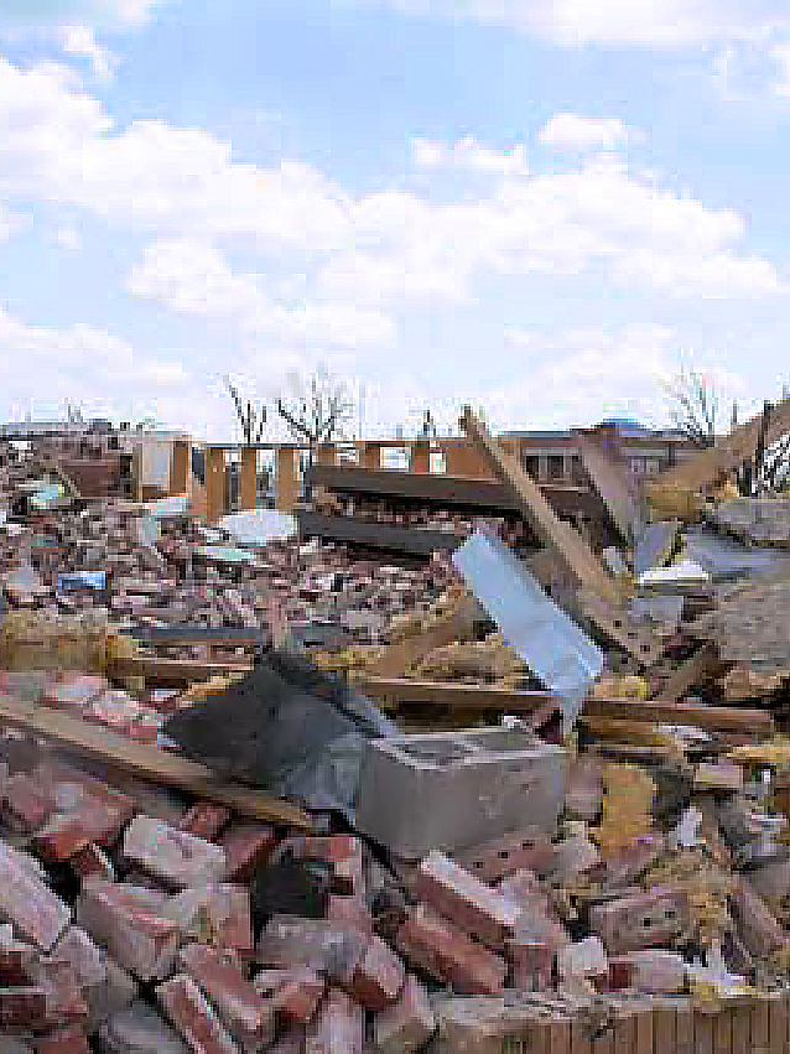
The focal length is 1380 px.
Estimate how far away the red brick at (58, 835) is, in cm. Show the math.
Endpoints: (32, 839), (92, 839)
Physical size ≈ 19.2 cm
Size in pixels = 92 - 32 = 60 px
Depth = focal length * physical size / size in pixels = 1380 * 19.2 / 60 = 441.6 cm
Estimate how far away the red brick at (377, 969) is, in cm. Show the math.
Endpoints: (358, 946), (403, 991)
Physical size ≈ 19.6 cm
Size in pixels = sqrt((403 - 358)^2 + (991 - 946)^2) = 64 px
Depth = focal length * physical size / size in pixels = 1380 * 19.6 / 64 = 422.6 cm
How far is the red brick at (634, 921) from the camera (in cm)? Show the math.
Endpoints: (593, 927), (688, 914)
Physical size ≈ 34.5 cm
Size in pixels = sqrt((688 - 593)^2 + (927 - 914)^2) = 96 px
Depth = focal length * physical size / size in pixels = 1380 * 34.5 / 96 = 495.9 cm
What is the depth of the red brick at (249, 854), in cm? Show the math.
Endpoints: (245, 820), (245, 883)
Physical size ≈ 21.7 cm
Size in pixels = 883 - 820 = 63 px
Depth = focal length * physical size / size in pixels = 1380 * 21.7 / 63 = 475.3 cm
